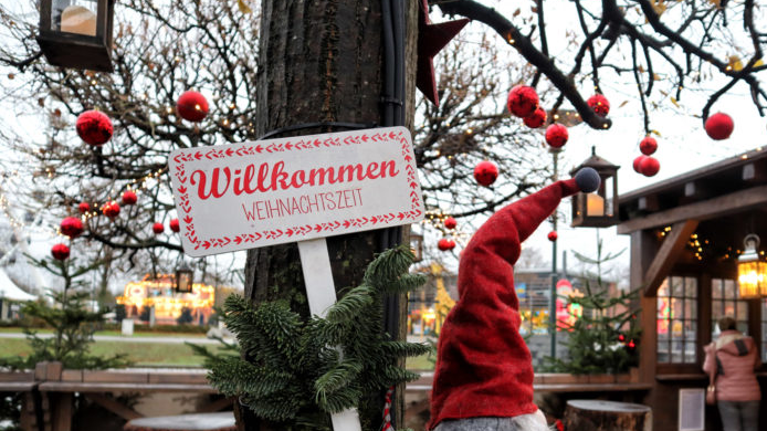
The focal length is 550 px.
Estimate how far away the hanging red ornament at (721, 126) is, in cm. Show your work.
Opposite edges: (704, 126), (734, 126)
Physical size ~ 17.0 cm
Size in pixels = 734 - 704 = 30 px
Depth = focal length * physical size / size in pixels = 550 * 17.0 / 30 = 311.7 cm
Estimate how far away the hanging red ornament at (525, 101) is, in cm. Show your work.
Opposite edges: (522, 84), (522, 118)
Physical size ~ 18.1 cm
Size in pixels = 118 - 84 = 34 px
Depth = focal length * physical size / size in pixels = 550 * 18.1 / 34 = 292.8 cm
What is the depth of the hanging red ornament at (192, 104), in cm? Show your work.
Opposite edges: (176, 106), (209, 106)
Physical size ~ 22.5 cm
Size in pixels = 209 - 176 = 33 px
Depth = focal length * physical size / size in pixels = 550 * 22.5 / 33 = 375.0 cm
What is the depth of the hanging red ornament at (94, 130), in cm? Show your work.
Opposite edges: (75, 128), (114, 128)
Physical size ~ 24.6 cm
Size in pixels = 114 - 75 = 39 px
Depth = focal length * physical size / size in pixels = 550 * 24.6 / 39 = 346.9 cm
